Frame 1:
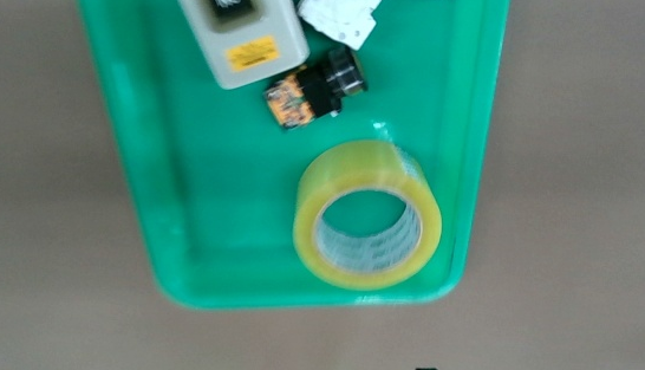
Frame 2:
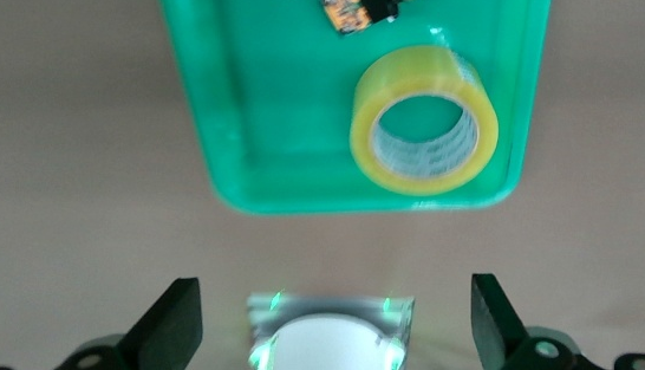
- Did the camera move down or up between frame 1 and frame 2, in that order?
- Down
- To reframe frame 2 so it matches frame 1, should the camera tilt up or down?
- Up
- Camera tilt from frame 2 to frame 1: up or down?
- Up
